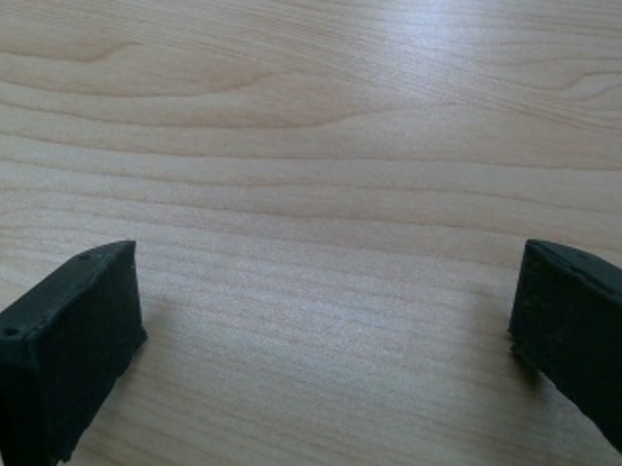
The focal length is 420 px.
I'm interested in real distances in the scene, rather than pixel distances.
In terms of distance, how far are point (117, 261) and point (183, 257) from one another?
0.102 feet

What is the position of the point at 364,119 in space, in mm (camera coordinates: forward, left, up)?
(128, -16, 34)

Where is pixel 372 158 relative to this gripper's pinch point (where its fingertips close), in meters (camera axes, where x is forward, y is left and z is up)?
(0.009, -0.014, 0.028)

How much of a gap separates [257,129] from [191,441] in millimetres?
85

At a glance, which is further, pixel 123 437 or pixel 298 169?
pixel 298 169

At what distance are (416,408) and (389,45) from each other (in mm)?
114

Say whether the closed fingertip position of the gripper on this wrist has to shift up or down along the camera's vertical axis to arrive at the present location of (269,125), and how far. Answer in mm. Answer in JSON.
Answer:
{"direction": "up", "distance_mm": 39}

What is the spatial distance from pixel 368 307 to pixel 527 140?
0.234 ft

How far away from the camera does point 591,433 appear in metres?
0.086

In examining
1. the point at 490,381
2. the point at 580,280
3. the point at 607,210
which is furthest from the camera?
the point at 607,210

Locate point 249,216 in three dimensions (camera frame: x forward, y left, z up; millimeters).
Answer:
(112, 16, 4)

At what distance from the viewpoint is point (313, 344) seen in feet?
0.317

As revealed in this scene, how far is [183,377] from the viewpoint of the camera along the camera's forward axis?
0.092 metres

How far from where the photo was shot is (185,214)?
0.366ft

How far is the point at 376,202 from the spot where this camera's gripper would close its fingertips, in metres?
0.020

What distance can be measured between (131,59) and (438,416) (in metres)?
0.140

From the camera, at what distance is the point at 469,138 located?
126mm

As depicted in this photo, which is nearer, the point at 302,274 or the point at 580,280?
the point at 580,280

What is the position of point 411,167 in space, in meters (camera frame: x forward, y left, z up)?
(0.120, -0.028, 0.018)

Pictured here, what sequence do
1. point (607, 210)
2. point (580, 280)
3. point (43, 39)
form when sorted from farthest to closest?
point (43, 39)
point (607, 210)
point (580, 280)

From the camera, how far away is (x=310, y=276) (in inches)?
4.11

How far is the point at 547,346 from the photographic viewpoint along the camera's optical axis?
0.077 metres

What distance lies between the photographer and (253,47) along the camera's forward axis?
142 mm

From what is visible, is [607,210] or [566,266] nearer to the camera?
[566,266]

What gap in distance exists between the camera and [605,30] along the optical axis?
0.491 ft

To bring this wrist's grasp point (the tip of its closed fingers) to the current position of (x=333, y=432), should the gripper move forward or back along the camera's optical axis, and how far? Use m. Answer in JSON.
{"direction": "back", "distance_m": 0.025}
